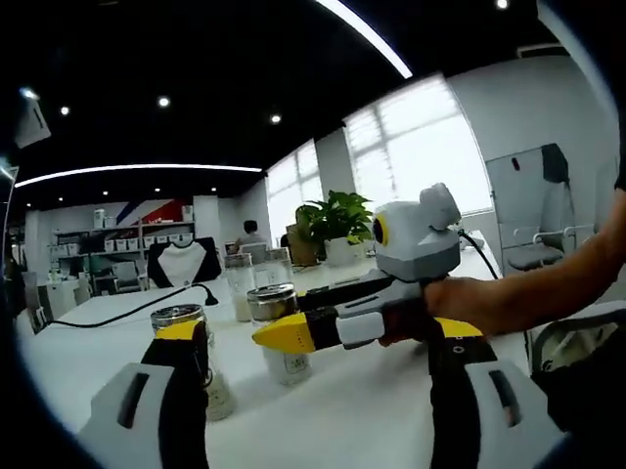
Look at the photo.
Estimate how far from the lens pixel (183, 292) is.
0.65 m

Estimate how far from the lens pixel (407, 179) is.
2.28 m

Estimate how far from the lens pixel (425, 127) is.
2.00 m

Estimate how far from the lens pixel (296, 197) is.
3.77 m

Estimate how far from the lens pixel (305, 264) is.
1.13 m

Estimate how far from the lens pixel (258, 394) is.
0.13 m

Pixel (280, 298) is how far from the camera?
0.16 m

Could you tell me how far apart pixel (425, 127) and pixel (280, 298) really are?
2.62 m

